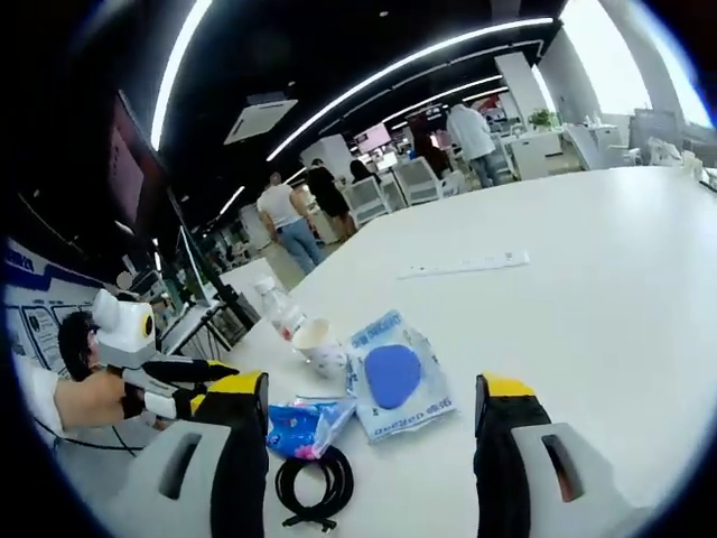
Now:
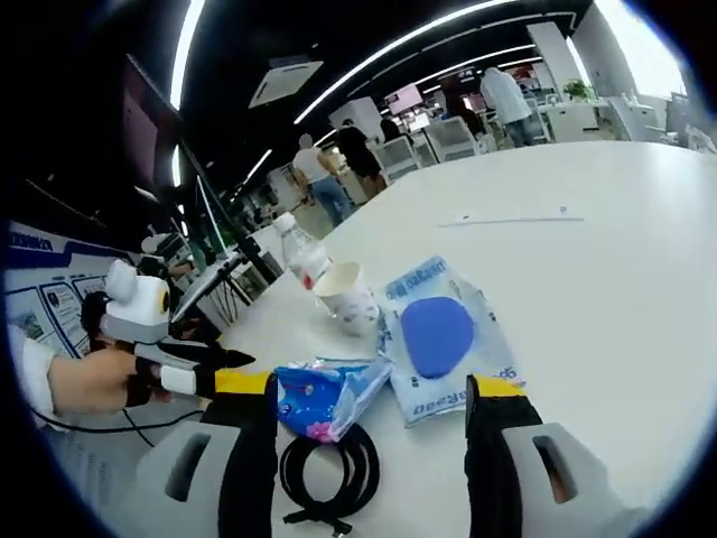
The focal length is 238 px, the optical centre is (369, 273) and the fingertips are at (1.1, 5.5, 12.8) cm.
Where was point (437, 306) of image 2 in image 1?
[392, 352]
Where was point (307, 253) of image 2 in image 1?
[285, 312]
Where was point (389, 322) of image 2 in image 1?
[354, 366]
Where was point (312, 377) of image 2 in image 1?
[295, 412]
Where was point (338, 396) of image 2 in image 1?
[316, 424]
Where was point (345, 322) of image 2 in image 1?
[319, 368]
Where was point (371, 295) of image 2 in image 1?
[339, 345]
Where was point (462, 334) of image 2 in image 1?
[411, 374]
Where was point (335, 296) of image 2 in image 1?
[311, 349]
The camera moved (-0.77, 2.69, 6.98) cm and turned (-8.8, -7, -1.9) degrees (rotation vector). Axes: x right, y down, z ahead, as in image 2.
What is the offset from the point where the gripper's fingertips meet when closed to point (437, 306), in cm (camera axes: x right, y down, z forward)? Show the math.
In image 1: (392, 352)
Lens distortion: small
Corrected for the turn = (392, 352) rotated by (8.8, 7, 1.9) degrees = (418, 315)
Disparity in x = 418 − 437 = -19 px
Pixels from centre = 418 − 369 = 49 px
Depth = (focal length × move right − pixels from centre × move ahead) / disparity = (238 × (-0.77) − 49 × 6.98) / (-19) = (-183.26 − 342.02) / (-19) = -525.28 / (-19) = 27.6 cm
Right of the camera ≈ 8.2 cm
Down from the camera ≈ 3.9 cm
From the fingertips = (right, down, depth) − fingertips = (8.2, 3.9, 27.6) − (1.1, 5.5, 12.8) = (7.1, -1.6, 14.8) cm
Between the fingers? no
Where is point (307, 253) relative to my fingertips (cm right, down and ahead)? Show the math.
In image 1: (285, 312)
Lens distortion: too large to triangulate
Depth by eye ≈ 32.3 cm
Right of the camera ≈ -8.6 cm
Down from the camera ≈ -2.8 cm
From the fingertips = (right, down, depth) − fingertips = (-8.6, -2.8, 32.3) − (1.1, 5.5, 12.8) = (-9.7, -8.3, 19.5) cm
Between the fingers? no
